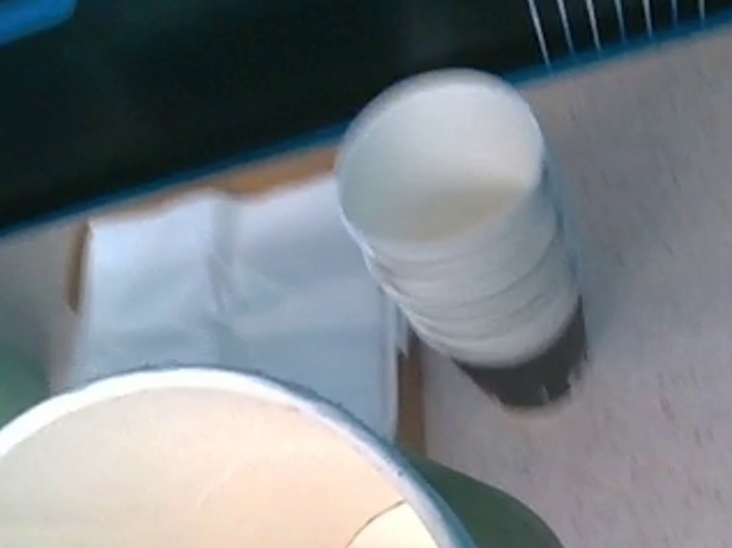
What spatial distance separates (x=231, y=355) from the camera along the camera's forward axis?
1.792 feet

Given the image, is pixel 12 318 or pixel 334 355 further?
pixel 12 318

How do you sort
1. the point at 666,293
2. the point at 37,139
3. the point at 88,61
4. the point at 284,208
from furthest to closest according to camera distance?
1. the point at 37,139
2. the point at 88,61
3. the point at 284,208
4. the point at 666,293

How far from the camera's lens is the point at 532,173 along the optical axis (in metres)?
0.35

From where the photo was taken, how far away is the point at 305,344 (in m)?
0.53

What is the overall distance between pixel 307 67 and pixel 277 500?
513 millimetres

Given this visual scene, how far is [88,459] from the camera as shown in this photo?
128mm

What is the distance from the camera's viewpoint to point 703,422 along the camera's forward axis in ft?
1.51

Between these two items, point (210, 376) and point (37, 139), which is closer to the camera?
point (210, 376)

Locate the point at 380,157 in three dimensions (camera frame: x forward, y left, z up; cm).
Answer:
(38.7, -0.7, 4.8)

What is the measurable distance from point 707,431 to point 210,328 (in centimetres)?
29.6

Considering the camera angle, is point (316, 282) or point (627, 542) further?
point (316, 282)

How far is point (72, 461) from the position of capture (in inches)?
5.00

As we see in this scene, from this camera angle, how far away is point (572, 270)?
0.41 m

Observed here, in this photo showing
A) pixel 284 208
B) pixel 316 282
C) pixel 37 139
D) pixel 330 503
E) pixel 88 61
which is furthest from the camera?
pixel 37 139

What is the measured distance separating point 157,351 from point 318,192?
139mm

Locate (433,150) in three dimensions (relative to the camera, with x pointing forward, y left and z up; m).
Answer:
(0.379, -0.029, 0.050)

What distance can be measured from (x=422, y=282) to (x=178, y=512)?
0.23 metres

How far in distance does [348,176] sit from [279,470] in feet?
0.79

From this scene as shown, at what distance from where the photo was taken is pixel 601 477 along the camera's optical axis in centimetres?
46.5

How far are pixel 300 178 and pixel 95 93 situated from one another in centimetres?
16.2

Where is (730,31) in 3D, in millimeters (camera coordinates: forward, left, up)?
(593, -243, 163)

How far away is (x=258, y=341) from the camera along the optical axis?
543 mm
